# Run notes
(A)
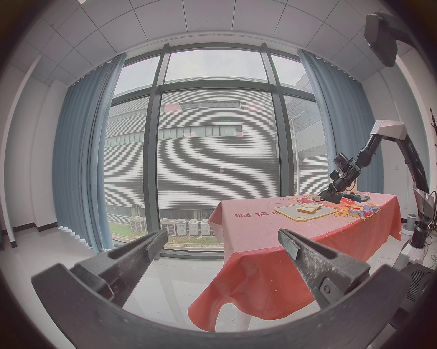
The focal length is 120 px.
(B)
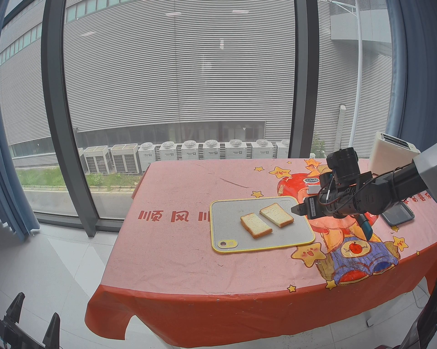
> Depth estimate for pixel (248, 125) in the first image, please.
124.9 centimeters
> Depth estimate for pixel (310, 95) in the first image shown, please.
122.3 centimeters
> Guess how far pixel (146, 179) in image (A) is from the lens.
106.2 centimeters
